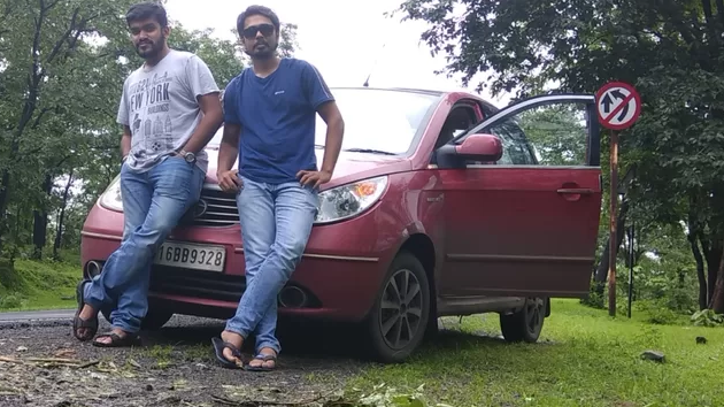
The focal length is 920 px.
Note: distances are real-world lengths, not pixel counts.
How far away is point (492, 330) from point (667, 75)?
977 centimetres

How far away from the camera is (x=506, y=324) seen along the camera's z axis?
26.8 feet

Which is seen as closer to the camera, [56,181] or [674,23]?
[674,23]

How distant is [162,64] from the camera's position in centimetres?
560

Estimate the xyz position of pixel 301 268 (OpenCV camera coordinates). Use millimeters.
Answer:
(-358, 378, 5347)

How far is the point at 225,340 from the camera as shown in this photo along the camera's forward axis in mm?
4916

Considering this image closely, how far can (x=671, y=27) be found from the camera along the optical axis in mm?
19674

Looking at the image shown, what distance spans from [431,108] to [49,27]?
21.0m

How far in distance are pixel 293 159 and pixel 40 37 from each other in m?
21.8

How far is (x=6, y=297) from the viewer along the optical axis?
67.3ft

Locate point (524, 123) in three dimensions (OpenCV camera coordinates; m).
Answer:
(1.27, -0.64, 7.73)

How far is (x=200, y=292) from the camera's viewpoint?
5.61 meters

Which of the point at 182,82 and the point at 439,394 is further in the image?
the point at 182,82

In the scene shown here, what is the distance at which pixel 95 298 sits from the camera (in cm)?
536

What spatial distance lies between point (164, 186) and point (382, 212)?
129 centimetres

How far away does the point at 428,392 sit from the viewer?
4512 mm

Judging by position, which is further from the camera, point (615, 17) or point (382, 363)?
point (615, 17)

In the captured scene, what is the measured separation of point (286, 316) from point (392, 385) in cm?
112

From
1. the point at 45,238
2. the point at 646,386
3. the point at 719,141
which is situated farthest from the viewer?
the point at 45,238

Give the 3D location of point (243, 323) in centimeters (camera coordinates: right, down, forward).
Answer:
(-65, 66, 498)

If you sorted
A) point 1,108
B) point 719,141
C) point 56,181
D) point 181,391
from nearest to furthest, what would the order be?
point 181,391, point 719,141, point 1,108, point 56,181

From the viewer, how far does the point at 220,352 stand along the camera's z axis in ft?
16.0

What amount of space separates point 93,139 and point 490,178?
784 inches
